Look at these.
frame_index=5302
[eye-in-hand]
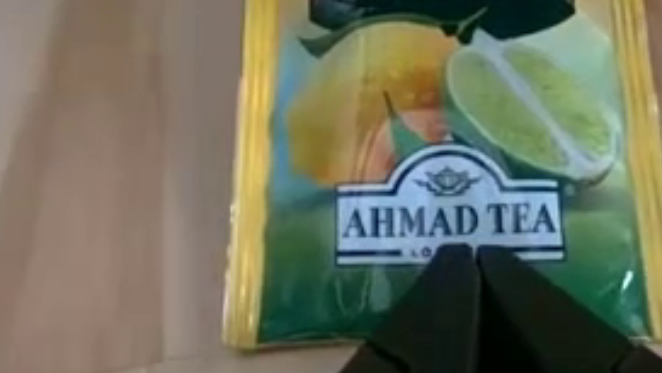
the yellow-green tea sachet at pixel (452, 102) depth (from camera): 11.5 cm
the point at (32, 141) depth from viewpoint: 12.3 cm
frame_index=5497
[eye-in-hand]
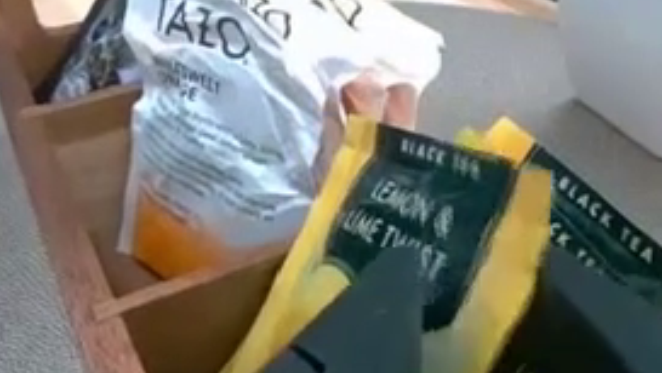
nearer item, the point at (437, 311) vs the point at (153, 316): the point at (437, 311)
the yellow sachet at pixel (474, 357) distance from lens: 9.9 cm
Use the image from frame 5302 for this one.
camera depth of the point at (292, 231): 10.9 cm
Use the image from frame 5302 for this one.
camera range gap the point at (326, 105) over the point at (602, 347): 4.3 cm
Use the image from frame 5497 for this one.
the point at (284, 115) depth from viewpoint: 16.0 cm
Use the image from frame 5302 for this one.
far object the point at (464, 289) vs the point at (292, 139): the point at (292, 139)
